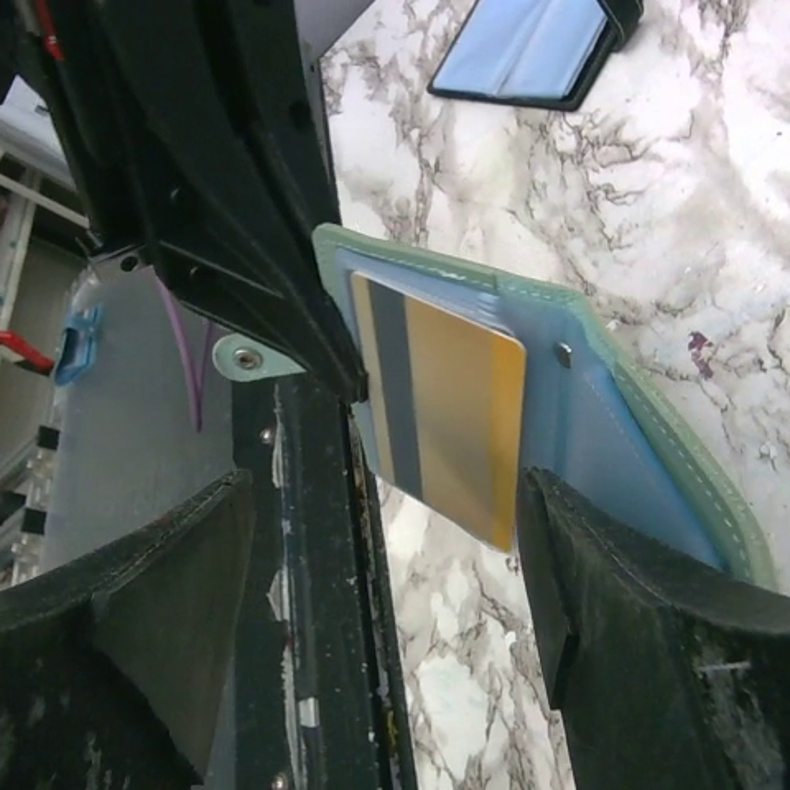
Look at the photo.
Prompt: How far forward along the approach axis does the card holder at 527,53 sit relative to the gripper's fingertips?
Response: 38.2cm

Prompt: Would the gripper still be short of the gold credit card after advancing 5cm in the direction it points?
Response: no

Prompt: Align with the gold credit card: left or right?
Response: right

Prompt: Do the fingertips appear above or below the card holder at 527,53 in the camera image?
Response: below

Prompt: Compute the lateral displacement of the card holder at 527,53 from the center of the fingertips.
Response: right by 8.6cm

